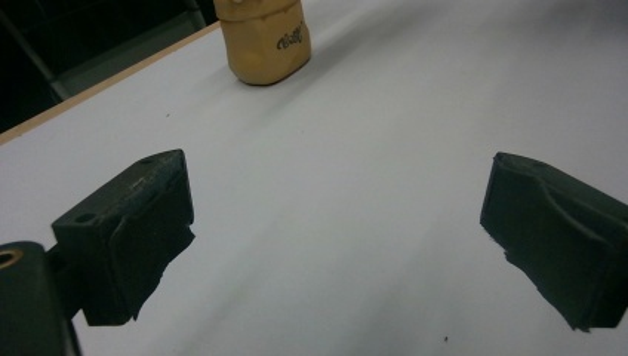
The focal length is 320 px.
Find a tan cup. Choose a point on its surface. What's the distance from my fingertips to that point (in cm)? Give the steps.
Where the fingertips would meet: pixel (342, 183), depth ≈ 11.2 cm
Tan cup: pixel (262, 24), depth ≈ 27.1 cm
Ahead = object depth - fingertip depth = 27.1 - 11.2 = 15.9 cm
Right of the fingertips ≈ -5.3 cm
Down from the fingertips ≈ -13.2 cm
Straight-line distance = sqrt(ahead^2 + right^2 + down^2) = sqrt(15.9^2 + (-5.3)^2 + (-13.2)^2) = 21.3 cm
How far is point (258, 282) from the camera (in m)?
0.159
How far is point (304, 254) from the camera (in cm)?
16.5
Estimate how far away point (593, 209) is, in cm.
6.1
